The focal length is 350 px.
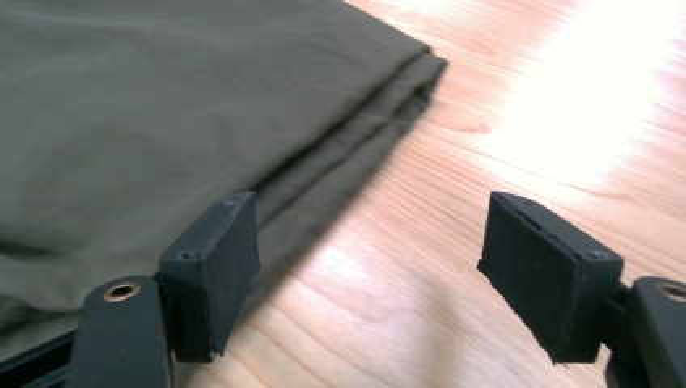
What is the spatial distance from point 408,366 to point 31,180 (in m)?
0.15

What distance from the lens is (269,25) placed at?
18.3 cm

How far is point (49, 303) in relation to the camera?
3.69 inches

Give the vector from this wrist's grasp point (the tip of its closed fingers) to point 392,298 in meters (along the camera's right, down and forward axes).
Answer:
(0.009, 0.031, 0.013)

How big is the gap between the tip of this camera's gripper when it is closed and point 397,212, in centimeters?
3.5

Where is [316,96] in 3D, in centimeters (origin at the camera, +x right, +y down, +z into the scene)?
(-1.2, -4.4, 15.9)

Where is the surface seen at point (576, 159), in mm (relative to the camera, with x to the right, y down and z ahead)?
(108, -16, 161)

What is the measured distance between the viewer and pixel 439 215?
5.65 inches

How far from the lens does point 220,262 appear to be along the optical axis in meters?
0.07

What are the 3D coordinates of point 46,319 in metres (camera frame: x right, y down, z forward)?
(-0.080, 0.034, 0.094)

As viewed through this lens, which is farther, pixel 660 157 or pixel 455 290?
pixel 660 157

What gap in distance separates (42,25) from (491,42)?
0.789 ft

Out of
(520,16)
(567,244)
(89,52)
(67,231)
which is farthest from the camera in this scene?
(520,16)

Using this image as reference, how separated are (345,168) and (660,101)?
172mm

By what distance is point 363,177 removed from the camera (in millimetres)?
150

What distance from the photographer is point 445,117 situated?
0.17 metres

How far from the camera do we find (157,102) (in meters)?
0.15

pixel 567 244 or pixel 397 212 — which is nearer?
pixel 567 244

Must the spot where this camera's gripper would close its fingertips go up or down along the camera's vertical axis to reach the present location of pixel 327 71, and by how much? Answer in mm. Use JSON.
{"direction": "up", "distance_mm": 64}

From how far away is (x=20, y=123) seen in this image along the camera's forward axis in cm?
14.5

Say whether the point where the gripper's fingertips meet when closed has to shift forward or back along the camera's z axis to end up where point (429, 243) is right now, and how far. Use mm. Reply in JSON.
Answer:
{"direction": "forward", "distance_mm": 25}

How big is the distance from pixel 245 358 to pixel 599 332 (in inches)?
3.84

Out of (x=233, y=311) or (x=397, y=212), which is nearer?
(x=233, y=311)

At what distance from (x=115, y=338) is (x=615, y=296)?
0.09 m

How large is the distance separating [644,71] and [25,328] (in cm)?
29.2

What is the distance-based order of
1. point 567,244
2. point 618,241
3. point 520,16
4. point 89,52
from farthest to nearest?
point 520,16 > point 89,52 > point 618,241 > point 567,244

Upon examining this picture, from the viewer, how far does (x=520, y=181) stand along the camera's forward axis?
0.15m
